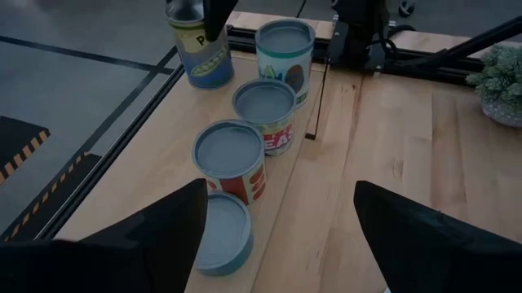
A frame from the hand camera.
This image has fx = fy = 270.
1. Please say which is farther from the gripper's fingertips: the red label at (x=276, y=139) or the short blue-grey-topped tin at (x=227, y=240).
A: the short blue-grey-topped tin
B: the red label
B
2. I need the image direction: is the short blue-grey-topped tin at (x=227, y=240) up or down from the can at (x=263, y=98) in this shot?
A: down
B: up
A
